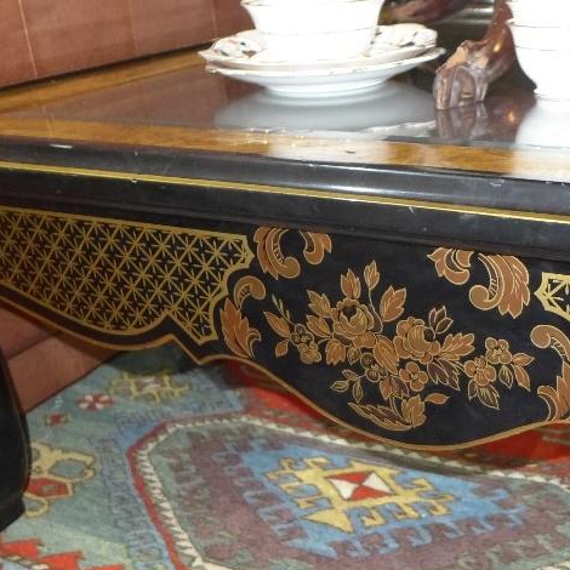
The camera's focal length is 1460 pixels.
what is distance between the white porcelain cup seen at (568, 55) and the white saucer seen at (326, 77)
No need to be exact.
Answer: Looks like 0.22 meters.
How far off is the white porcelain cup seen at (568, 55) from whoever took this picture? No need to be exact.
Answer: It's about 1.15 meters away.
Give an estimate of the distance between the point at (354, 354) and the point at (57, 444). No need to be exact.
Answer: Roughly 0.66 meters.
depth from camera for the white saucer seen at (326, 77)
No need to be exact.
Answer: Somewhere near 1.25 meters.
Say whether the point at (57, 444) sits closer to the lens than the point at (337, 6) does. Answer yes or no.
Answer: No
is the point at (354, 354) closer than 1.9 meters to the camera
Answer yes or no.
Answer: Yes
